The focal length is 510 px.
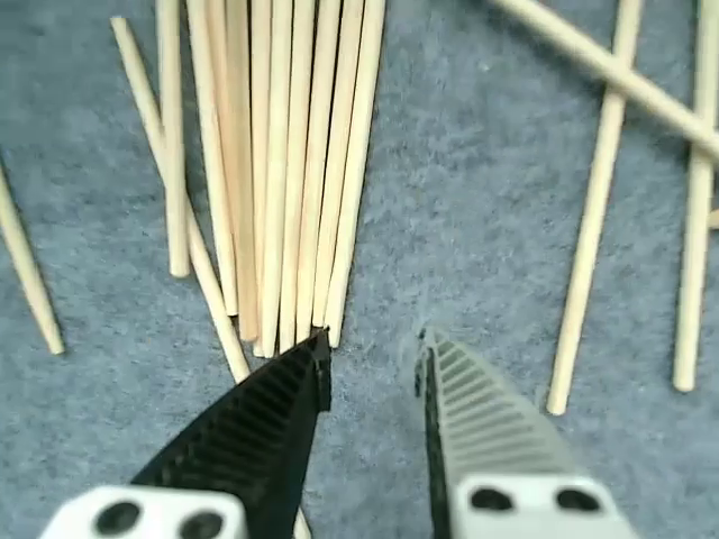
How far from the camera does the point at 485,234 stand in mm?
154

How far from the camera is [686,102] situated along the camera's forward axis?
0.459 ft

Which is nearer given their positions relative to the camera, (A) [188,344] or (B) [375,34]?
(B) [375,34]

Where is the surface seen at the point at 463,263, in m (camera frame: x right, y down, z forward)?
(0.032, -0.002, 0.157)

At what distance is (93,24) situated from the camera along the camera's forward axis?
0.493 feet

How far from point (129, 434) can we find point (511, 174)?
0.16m

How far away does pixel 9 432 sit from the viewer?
0.629 ft

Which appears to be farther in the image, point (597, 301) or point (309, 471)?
point (309, 471)

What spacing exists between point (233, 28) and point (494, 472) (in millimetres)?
132

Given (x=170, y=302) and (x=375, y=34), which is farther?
(x=170, y=302)

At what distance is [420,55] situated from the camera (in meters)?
0.14

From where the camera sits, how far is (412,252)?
158 millimetres

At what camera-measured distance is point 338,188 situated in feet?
0.50

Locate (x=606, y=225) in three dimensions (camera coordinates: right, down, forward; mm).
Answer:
(72, -13, 150)

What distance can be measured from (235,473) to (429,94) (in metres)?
0.11

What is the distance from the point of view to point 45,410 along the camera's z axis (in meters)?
0.19

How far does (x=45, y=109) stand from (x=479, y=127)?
13.3cm
